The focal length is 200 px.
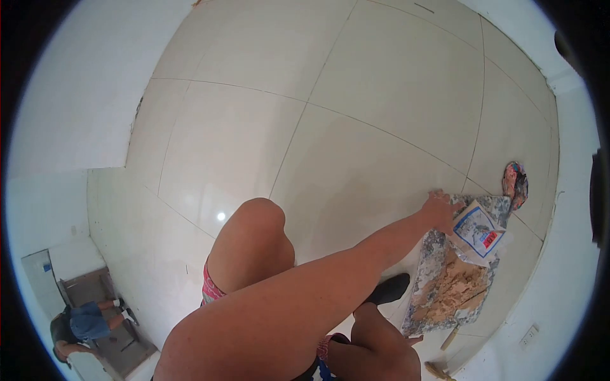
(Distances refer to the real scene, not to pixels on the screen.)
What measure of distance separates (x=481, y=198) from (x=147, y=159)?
1505 millimetres

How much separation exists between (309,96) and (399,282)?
688 millimetres

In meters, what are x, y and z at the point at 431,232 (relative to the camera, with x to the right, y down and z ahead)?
(0.406, 0.113, 0.537)

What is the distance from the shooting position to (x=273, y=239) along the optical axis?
321 mm

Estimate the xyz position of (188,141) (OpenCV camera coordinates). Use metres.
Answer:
(-0.501, -0.236, 0.695)

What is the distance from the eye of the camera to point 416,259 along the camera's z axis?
1.822 feet

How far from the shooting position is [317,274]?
0.199m

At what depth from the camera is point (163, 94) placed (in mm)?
711

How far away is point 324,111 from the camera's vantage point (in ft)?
1.905

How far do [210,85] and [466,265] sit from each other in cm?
123.4

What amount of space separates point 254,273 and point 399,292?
52.9 centimetres

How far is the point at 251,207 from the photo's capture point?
0.335 meters

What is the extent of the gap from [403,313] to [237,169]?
825 mm

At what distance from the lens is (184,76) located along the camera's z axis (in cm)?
67.1

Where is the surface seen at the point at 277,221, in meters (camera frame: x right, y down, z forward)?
(-0.053, 0.043, 0.347)

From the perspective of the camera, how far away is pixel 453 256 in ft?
1.719

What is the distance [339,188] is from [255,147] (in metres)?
0.317

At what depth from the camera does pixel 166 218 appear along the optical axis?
77.5cm
